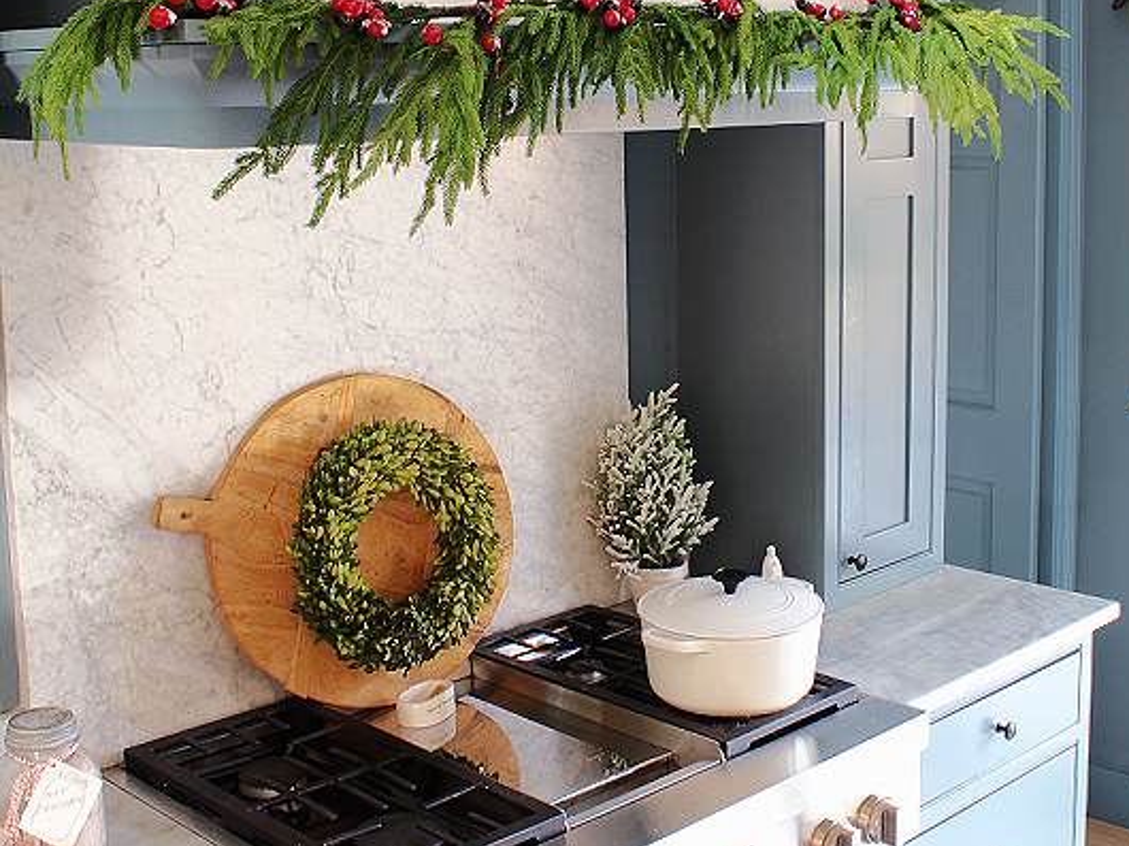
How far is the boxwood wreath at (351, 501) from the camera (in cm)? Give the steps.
Opposite edges: (402, 417), (402, 673)
Actual size ≈ 34.3 cm
Apparent size = 673 - 417 = 256 px
Focal length ≈ 1570 px
Depth = focal length × actual size / apparent size = 1570 × 34.3 / 256 = 210.4 cm
